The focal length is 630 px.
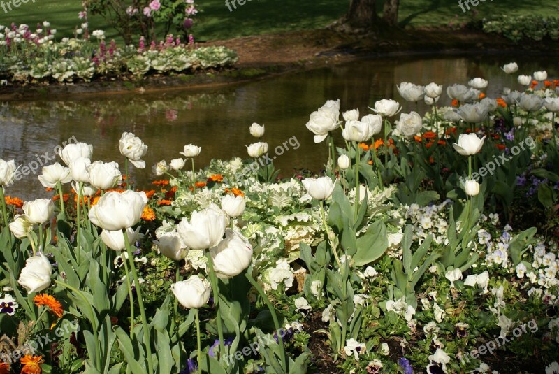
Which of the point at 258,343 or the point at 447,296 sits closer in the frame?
the point at 258,343

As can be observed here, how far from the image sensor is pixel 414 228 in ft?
13.1

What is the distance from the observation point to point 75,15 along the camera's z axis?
20125mm

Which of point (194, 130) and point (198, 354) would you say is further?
point (194, 130)

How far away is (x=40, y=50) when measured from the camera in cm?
1095

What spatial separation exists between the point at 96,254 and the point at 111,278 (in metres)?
0.15

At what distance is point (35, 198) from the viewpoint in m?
5.36

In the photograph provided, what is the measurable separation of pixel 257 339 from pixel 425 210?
6.52 feet

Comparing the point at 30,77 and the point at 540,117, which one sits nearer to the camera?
the point at 540,117

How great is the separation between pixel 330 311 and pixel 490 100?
2.56 meters

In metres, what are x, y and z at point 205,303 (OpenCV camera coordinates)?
(-0.24, 0.37, 2.03)

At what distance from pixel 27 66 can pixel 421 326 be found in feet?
29.0

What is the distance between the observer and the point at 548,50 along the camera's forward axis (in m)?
17.0

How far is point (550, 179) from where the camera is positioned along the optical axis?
14.9ft

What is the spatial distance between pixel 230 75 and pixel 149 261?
26.4ft

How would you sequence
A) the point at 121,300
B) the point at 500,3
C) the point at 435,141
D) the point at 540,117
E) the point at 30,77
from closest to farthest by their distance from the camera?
1. the point at 121,300
2. the point at 435,141
3. the point at 540,117
4. the point at 30,77
5. the point at 500,3

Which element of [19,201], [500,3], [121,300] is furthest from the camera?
[500,3]

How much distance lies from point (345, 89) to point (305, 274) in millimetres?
7712

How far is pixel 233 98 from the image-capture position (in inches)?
393

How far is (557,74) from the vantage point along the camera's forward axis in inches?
515

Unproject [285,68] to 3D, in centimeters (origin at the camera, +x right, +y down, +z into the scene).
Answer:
(12, -237, 1266)

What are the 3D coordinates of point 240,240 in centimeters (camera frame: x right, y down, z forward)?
(-13, 17, 203)

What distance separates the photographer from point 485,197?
4.25m
